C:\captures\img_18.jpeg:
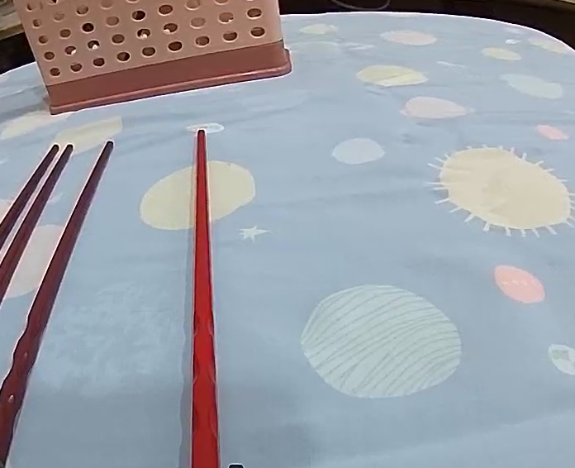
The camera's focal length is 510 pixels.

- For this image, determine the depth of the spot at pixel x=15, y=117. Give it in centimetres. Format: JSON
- {"value_cm": 37.2}
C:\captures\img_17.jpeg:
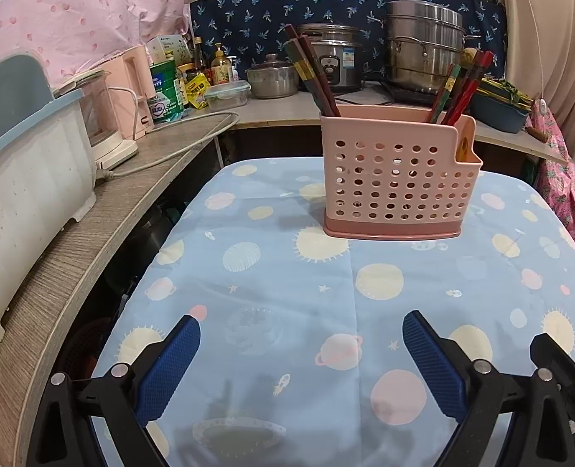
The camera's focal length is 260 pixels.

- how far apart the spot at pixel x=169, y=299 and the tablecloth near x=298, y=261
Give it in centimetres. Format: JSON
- {"value_cm": 15.2}
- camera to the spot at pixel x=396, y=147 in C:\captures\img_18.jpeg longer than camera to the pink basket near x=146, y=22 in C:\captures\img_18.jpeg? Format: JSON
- {"value": false}
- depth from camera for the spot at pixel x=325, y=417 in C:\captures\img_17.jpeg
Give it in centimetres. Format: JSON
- {"value_cm": 15.8}
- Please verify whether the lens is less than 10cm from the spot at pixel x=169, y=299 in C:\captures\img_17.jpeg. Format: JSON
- {"value": false}
